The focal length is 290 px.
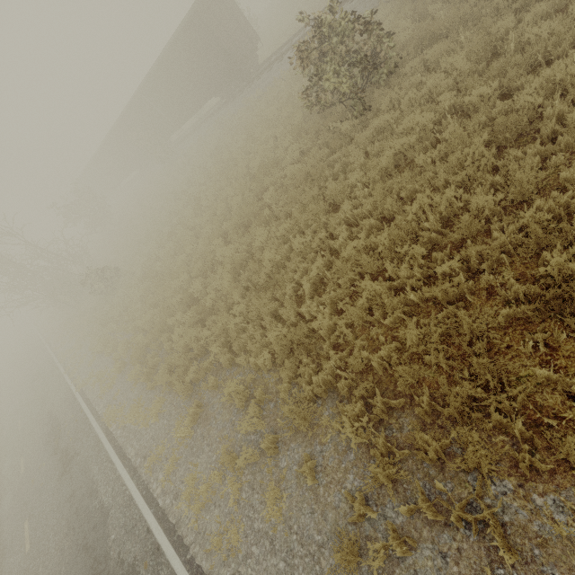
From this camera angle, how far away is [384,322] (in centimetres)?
512

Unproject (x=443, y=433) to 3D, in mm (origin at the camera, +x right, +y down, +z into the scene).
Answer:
(2117, 1983, 3904)

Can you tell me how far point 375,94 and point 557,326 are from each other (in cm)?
824

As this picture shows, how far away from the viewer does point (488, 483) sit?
3.04 m

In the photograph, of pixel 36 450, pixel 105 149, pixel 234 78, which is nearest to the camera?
pixel 36 450

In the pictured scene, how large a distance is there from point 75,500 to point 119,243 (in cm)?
1955

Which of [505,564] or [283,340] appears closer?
[505,564]

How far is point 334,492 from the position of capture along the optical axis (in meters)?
4.32

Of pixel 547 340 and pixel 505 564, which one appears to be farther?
pixel 547 340

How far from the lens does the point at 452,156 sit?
5.56 meters

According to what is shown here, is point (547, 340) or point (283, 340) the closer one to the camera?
point (547, 340)

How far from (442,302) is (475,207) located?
73.5 inches

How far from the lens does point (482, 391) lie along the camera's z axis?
3721 millimetres

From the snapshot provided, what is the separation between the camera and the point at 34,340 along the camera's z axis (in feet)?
95.6

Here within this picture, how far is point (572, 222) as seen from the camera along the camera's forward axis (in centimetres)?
389

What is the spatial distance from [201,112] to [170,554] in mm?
33836

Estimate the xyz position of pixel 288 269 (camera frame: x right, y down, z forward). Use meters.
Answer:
(0.04, -0.48, 7.55)

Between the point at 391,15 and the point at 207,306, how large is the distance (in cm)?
1278

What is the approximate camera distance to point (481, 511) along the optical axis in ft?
10.7

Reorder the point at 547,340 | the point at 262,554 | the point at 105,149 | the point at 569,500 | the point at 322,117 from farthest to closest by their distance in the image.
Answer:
1. the point at 105,149
2. the point at 322,117
3. the point at 262,554
4. the point at 547,340
5. the point at 569,500

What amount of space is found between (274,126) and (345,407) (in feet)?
42.9

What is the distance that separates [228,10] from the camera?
17.8m
